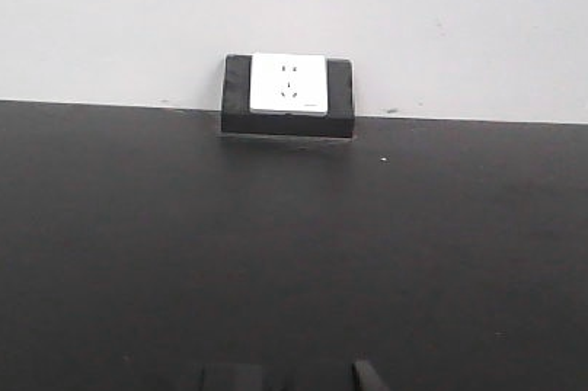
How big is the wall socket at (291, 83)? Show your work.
Physical span ~ 8.5 cm
Opposite edges: (250, 82), (327, 85)
Span in the image = sqrt((327 - 250)**2 + (85 - 82)**2) = 77 px
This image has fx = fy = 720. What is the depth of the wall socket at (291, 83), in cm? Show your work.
Depth = focal length * physical span / span in the image = 720 * 8.5 / 77 = 79.5 cm
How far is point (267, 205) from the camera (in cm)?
60.8
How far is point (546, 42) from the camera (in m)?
0.823
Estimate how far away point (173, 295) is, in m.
0.468
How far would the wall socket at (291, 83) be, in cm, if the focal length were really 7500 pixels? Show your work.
Depth = focal length * physical span / span in the image = 7500 * 8.5 / 77 = 827.9 cm
